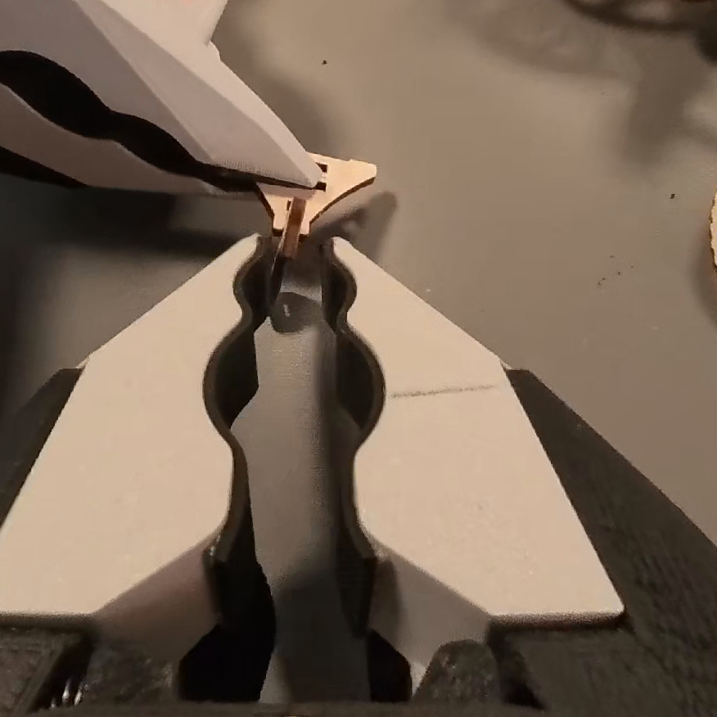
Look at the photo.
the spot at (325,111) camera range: 18.4 cm
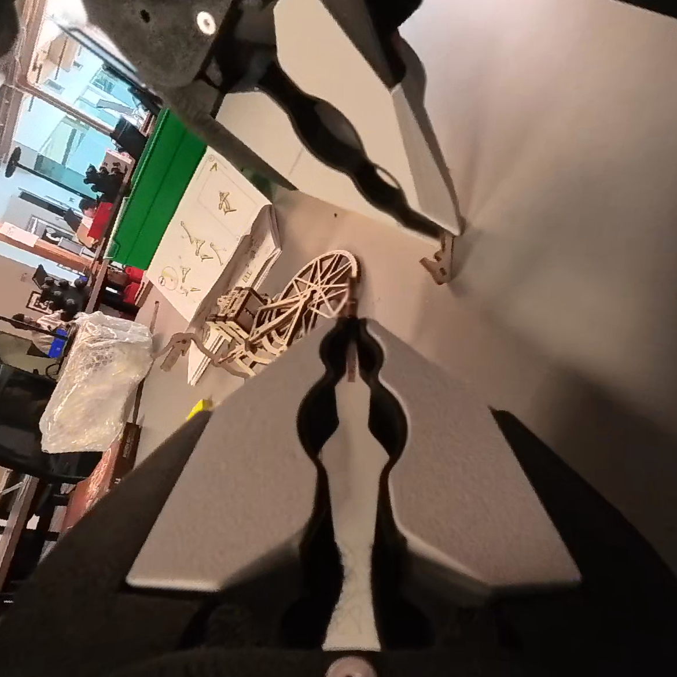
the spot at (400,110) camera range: 16.1 cm
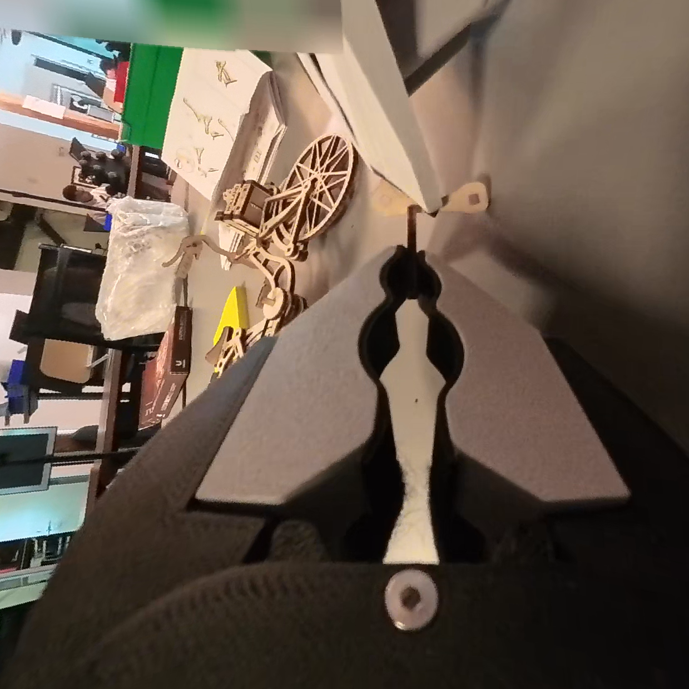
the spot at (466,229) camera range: 14.8 cm
